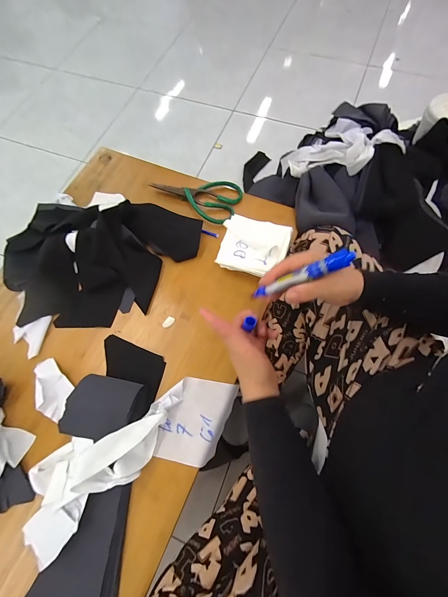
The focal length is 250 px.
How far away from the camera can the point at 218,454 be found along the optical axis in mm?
487

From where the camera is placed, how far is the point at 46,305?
457mm

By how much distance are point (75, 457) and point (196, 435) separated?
17.0 centimetres

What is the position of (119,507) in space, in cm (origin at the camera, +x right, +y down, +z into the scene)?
(-13.8, 27.6, 33.4)

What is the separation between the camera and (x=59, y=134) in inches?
39.45

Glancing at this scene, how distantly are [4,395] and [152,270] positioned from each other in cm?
30.2

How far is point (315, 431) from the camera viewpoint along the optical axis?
445mm

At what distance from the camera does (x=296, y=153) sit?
1.845 ft

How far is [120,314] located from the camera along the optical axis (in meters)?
0.452

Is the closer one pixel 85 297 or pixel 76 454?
pixel 76 454

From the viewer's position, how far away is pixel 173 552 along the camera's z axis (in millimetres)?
482

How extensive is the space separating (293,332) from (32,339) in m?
0.450

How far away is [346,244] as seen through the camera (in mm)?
422

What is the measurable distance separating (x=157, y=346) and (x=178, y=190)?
1.039 feet

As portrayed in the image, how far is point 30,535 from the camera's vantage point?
0.342 m

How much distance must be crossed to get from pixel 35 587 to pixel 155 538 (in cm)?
14.5

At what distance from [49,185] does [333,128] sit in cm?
84.9

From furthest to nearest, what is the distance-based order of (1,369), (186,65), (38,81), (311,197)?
(186,65), (38,81), (311,197), (1,369)

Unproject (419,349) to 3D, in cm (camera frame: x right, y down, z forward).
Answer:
(28.1, 7.3, 35.9)

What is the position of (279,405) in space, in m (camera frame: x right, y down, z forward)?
(0.101, 0.193, 0.455)

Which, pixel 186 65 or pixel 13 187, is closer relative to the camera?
pixel 13 187

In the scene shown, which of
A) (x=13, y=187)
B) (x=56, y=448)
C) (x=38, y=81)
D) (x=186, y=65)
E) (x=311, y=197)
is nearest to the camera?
(x=56, y=448)

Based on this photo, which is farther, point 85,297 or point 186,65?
point 186,65
